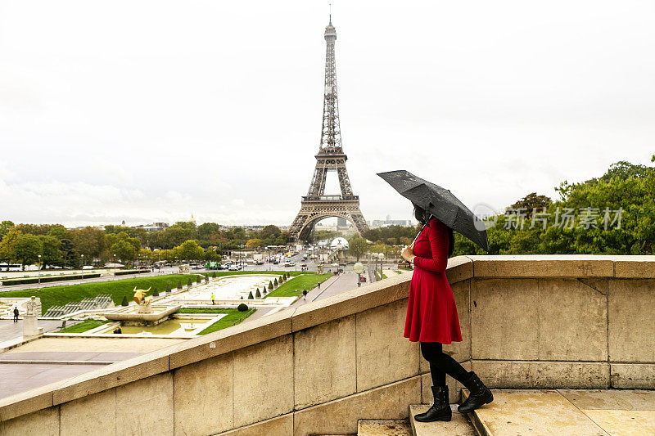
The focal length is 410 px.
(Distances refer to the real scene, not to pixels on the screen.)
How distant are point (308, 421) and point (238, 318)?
22043 mm

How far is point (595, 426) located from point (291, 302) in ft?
99.9

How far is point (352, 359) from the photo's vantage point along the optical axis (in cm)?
414

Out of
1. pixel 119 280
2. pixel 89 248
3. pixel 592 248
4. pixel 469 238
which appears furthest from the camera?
pixel 89 248

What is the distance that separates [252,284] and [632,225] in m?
35.7

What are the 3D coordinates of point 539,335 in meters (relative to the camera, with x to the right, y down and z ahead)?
(2.13, 1.18, 4.12)

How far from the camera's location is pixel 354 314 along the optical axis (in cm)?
414

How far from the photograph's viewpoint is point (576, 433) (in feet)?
10.3

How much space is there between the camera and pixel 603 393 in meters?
3.91

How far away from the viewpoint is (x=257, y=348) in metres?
4.16

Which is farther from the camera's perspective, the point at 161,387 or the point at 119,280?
the point at 119,280

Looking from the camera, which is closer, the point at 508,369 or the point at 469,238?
the point at 469,238

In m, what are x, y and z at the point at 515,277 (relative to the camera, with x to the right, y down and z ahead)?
(1.88, 0.60, 4.12)

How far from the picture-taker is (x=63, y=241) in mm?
69125

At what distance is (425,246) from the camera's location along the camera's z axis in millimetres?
3428

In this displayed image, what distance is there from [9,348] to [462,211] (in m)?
21.0

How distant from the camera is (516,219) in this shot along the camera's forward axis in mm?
33844

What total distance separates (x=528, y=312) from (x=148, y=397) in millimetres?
3915

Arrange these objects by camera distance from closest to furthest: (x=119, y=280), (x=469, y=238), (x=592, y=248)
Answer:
(x=469, y=238), (x=592, y=248), (x=119, y=280)

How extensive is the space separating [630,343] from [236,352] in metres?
3.88

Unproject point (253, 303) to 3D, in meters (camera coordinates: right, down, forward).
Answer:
(-5.70, 6.55, 31.67)

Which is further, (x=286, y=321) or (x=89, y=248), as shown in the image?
(x=89, y=248)

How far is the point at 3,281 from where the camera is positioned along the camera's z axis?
137ft
